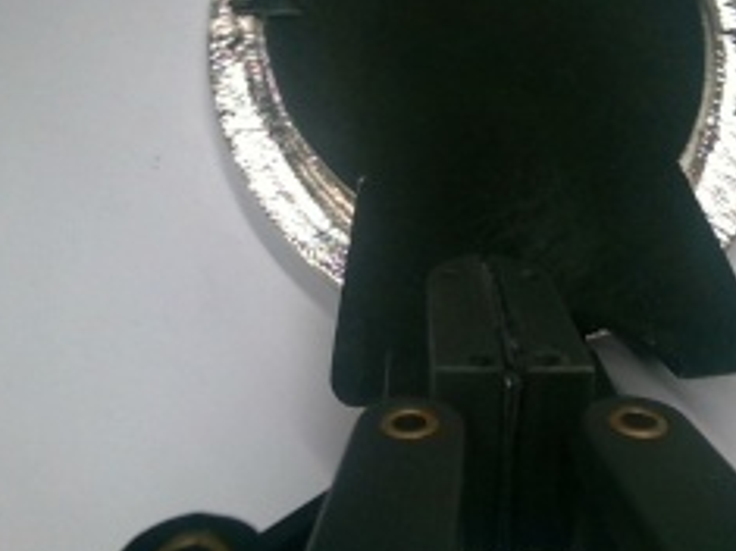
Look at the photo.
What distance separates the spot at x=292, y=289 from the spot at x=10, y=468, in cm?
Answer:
5.6 cm
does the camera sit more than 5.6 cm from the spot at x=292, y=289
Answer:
yes
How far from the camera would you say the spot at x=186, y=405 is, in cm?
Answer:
12.3 cm
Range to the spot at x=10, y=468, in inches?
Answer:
4.7 in
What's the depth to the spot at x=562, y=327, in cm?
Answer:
8.1 cm
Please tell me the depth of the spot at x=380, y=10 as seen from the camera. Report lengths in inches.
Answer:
6.0 in
